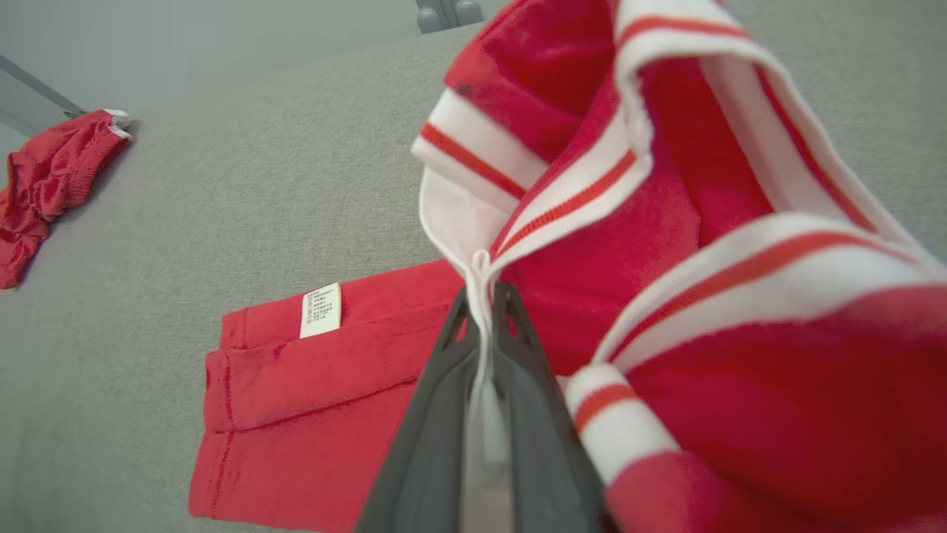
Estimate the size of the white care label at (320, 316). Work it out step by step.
Actual size ≈ 2.9 cm
Edges: (320, 289), (320, 333)
Size in pixels = 333 - 289 = 44 px
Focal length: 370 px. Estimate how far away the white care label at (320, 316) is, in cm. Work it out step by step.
Distance from the camera = focal length · actual size / size in pixels = 370 · 2.9 / 44 = 24.4 cm
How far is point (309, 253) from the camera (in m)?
0.261
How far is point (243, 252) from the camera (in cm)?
28.1
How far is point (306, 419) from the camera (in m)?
0.211
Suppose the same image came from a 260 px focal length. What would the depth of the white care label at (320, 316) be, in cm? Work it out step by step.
Distance from the camera = focal length · actual size / size in pixels = 260 · 2.9 / 44 = 17.1 cm
